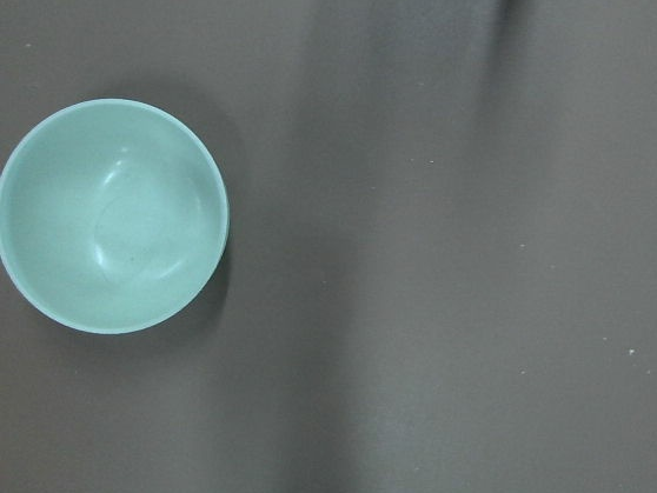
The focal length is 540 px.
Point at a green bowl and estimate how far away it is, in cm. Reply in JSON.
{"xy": [113, 215], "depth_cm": 36.1}
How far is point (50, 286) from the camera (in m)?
0.33
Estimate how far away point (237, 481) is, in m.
0.36
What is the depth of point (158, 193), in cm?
36.2
